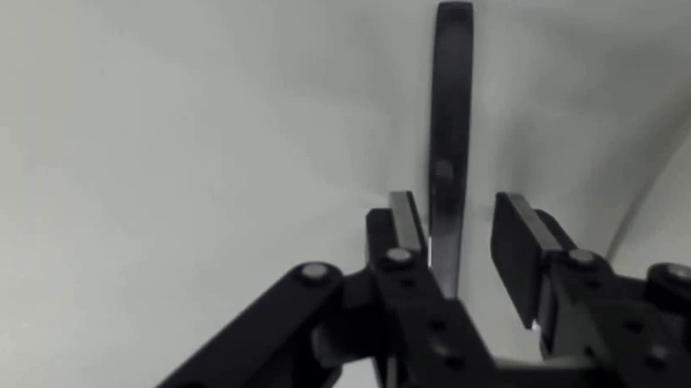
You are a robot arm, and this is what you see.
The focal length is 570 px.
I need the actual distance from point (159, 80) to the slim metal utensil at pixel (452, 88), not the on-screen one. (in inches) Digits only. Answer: 3.4
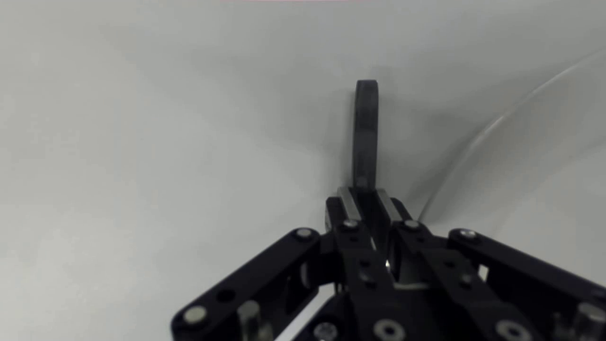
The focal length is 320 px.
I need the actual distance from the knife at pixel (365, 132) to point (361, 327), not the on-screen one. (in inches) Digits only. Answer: 4.0
